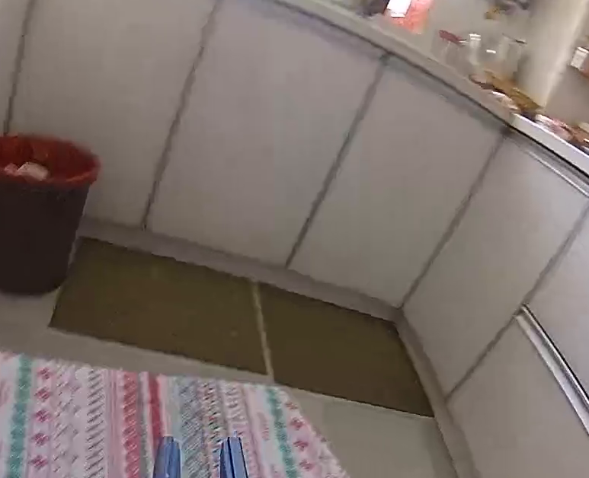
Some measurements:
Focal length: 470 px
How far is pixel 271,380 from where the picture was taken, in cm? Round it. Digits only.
103

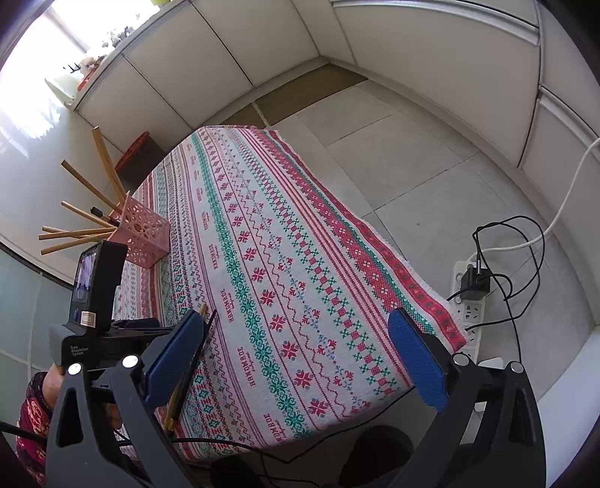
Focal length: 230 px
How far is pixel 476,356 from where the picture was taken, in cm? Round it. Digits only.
27

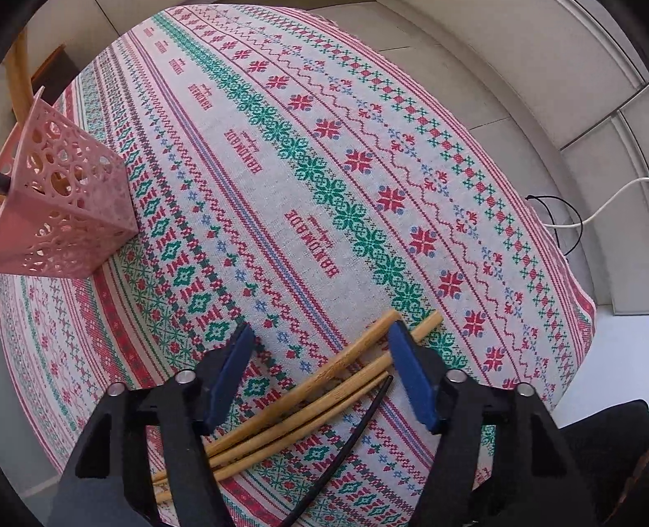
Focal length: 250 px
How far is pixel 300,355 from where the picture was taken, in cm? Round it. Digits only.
12

